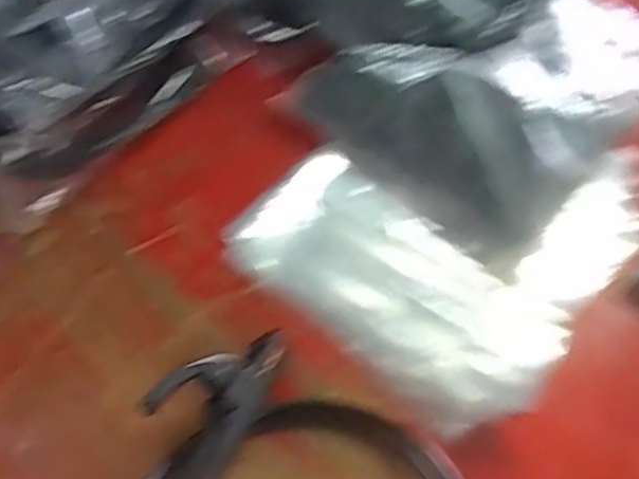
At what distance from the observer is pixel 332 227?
589mm

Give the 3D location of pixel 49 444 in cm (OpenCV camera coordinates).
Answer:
(-20.1, 15.2, 48.1)

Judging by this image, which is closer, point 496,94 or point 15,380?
point 15,380

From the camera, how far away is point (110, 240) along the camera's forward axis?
572mm

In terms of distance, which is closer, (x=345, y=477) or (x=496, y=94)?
(x=345, y=477)

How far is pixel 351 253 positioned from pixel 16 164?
0.996 feet

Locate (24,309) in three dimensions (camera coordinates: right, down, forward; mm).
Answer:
(-244, 58, 536)

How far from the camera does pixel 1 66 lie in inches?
23.06

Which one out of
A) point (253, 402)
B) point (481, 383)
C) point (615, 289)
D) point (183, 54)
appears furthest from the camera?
point (183, 54)

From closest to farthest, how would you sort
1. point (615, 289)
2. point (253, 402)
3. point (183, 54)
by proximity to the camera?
point (253, 402) → point (615, 289) → point (183, 54)

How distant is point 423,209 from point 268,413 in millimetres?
240

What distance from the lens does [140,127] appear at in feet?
2.036

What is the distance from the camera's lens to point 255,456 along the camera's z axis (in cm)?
48.0

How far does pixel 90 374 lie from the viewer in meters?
0.508

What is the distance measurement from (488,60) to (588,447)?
36.8 centimetres

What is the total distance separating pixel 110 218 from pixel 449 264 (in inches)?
12.06

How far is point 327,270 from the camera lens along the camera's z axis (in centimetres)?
56.8

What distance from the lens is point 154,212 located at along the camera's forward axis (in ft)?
1.944

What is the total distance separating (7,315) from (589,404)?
1.562 feet

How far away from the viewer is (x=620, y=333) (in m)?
0.556

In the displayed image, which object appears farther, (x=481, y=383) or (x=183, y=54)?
(x=183, y=54)

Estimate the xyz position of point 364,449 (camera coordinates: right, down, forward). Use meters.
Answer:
(0.034, 0.158, 0.488)

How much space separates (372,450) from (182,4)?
1.487 ft
